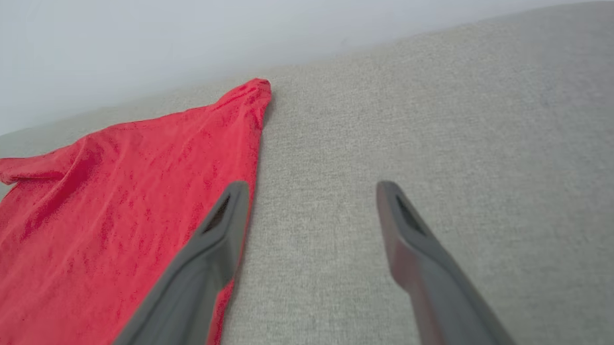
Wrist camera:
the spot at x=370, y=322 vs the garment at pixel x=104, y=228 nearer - the spot at x=370, y=322
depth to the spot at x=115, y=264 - 25 centimetres
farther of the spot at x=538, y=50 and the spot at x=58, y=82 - the spot at x=58, y=82
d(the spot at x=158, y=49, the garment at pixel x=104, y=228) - 40 centimetres
